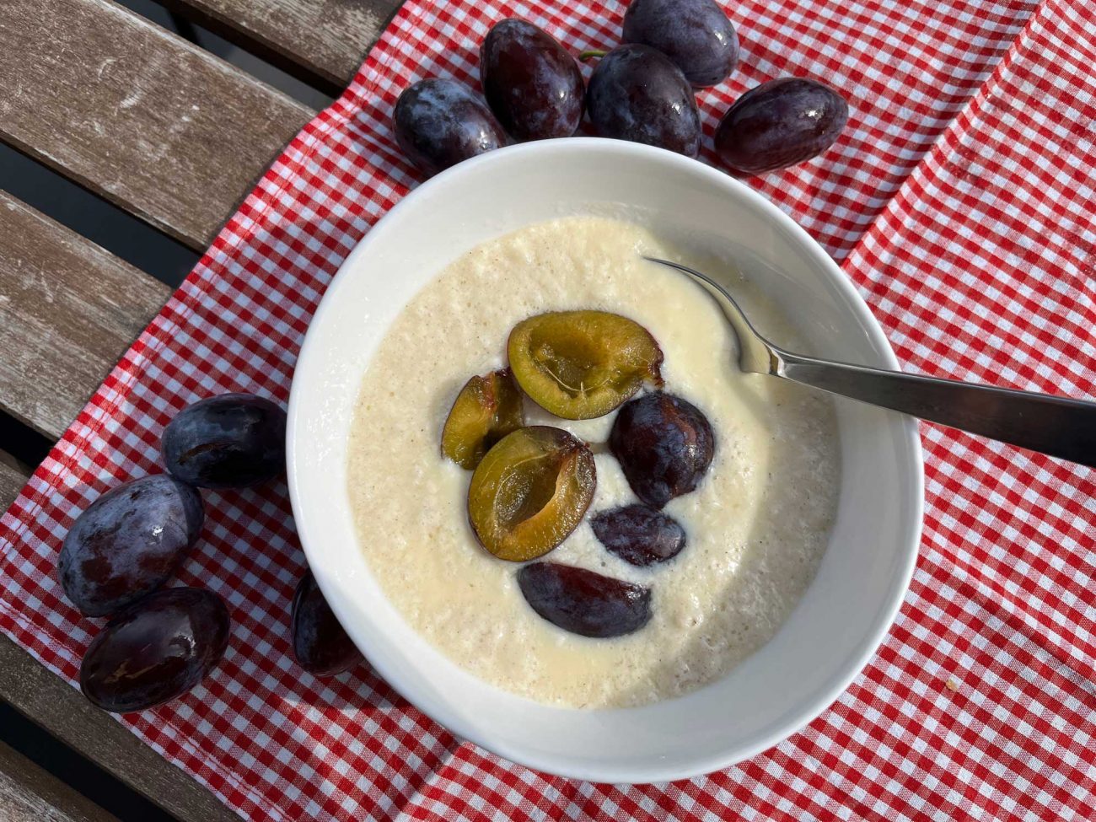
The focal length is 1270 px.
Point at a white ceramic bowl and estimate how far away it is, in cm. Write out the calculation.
Pixel: (819, 318)
Opposite edges: (420, 186), (801, 726)
Size in pixels = √((801 - 420)² + (726 - 186)²) = 661 px
Physical size ≈ 17.0 cm
Distance = focal length × physical size / size in pixels = 1270 × 17.0 / 661 = 32.7 cm
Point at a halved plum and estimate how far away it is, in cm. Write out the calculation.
Pixel: (582, 361)
Opposite edges: (510, 358), (661, 362)
Size in pixels = √((661 - 510)² + (362 - 358)²) = 151 px
Physical size ≈ 3.9 cm
Distance = focal length × physical size / size in pixels = 1270 × 3.9 / 151 = 32.8 cm
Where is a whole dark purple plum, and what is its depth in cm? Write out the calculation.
Pixel: (154, 650)
Opposite edges: (84, 695), (223, 605)
Size in pixels = √((223 - 84)² + (695 - 605)²) = 166 px
Physical size ≈ 4.5 cm
Distance = focal length × physical size / size in pixels = 1270 × 4.5 / 166 = 34.4 cm
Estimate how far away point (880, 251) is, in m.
0.383
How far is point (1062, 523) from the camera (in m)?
0.374
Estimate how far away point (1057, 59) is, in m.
0.395
